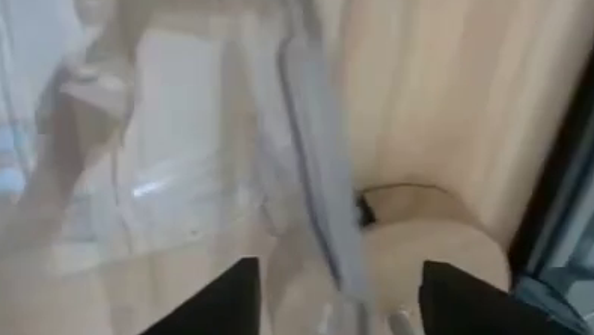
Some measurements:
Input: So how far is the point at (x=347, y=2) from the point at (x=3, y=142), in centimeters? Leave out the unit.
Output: 16.2
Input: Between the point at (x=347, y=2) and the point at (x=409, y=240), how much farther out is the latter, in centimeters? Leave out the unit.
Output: 4.1
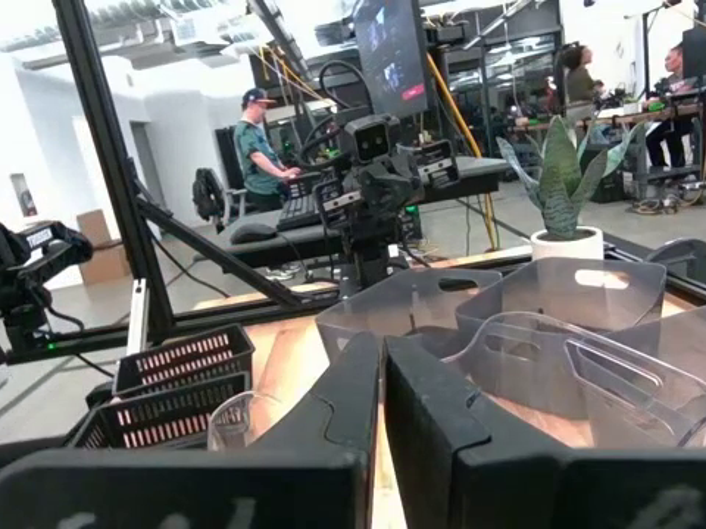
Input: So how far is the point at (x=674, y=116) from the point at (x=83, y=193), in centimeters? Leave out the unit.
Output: 562.3
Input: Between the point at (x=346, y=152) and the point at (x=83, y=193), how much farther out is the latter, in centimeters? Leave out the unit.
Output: 444.8
